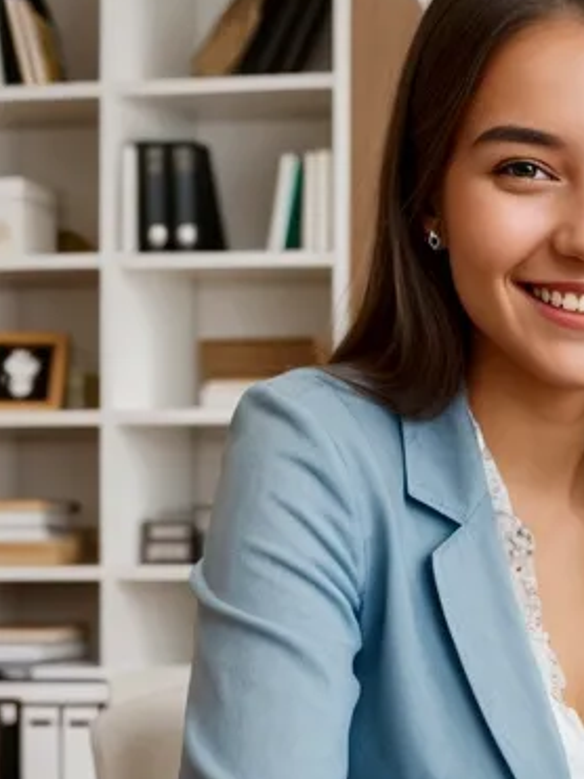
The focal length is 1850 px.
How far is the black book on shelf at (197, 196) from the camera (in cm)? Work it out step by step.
Edges: (195, 141), (199, 251)
Physical size ~ 21.7 cm
Size in the image = sqrt((199 - 195)**2 + (251 - 141)**2) = 110 px
Depth = focal length * physical size / size in the image = 1850 * 21.7 / 110 = 365.0 cm
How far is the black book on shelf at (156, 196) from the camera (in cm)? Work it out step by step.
Edges: (153, 141), (155, 251)
Physical size ~ 22.0 cm
Size in the image = sqrt((155 - 153)**2 + (251 - 141)**2) = 110 px
Depth = focal length * physical size / size in the image = 1850 * 22.0 / 110 = 370.0 cm
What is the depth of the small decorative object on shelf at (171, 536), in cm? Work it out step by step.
Edges: (140, 539), (202, 539)
Physical size ~ 12.3 cm
Size in the image = 202 - 140 = 62 px
Depth = focal length * physical size / size in the image = 1850 * 12.3 / 62 = 367.0 cm
